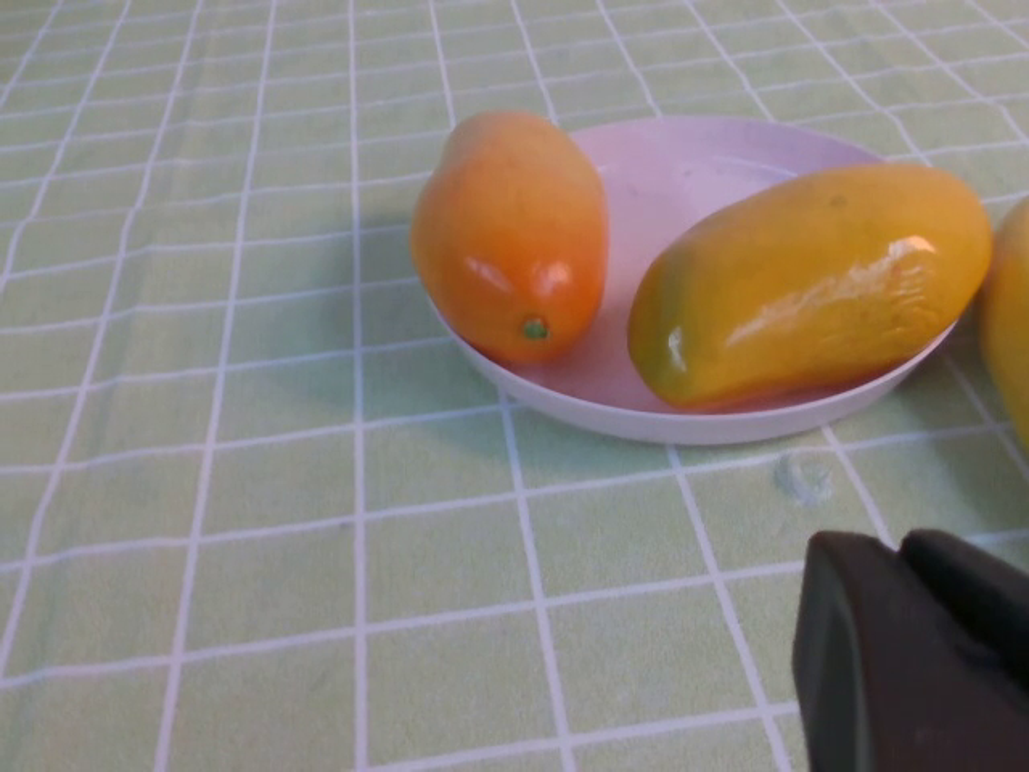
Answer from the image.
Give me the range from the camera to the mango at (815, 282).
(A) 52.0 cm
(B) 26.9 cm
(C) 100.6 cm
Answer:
B
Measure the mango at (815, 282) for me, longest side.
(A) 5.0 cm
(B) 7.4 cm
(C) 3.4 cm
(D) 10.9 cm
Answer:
D
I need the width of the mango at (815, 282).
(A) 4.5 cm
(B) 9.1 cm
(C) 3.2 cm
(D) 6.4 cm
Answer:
D
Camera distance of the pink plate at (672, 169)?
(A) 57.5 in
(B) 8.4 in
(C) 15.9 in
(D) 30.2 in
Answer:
C
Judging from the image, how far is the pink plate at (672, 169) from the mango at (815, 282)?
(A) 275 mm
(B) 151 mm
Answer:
B
